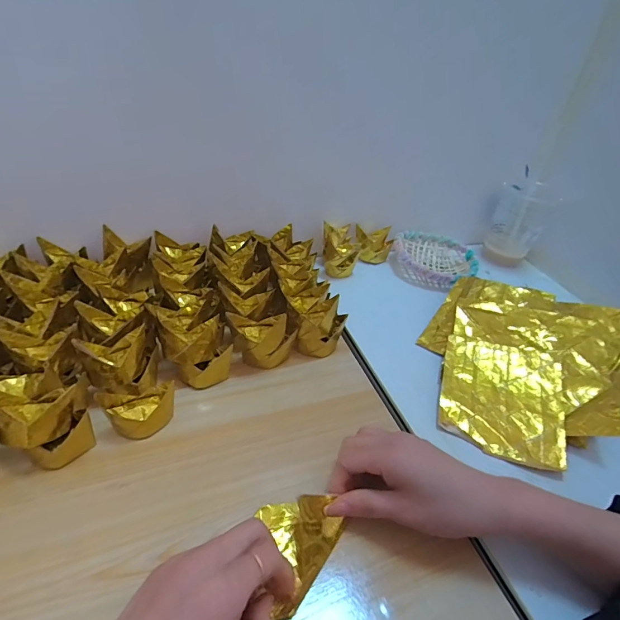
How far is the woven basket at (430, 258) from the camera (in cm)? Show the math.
Endpoints: (392, 251), (477, 272)
Actual size ≈ 13.4 cm
Size in the image = sqrt((477 - 392)^2 + (272 - 251)^2) = 88 px
Focal length ≈ 390 px
Depth = focal length * actual size / size in the image = 390 * 13.4 / 88 = 59.4 cm
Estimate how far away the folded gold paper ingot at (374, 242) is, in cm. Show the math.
Endpoints: (357, 223), (385, 261)
Actual size ≈ 7.1 cm
Size in the image = sqrt((385 - 357)^2 + (261 - 223)^2) = 47 px
Depth = focal length * actual size / size in the image = 390 * 7.1 / 47 = 58.9 cm
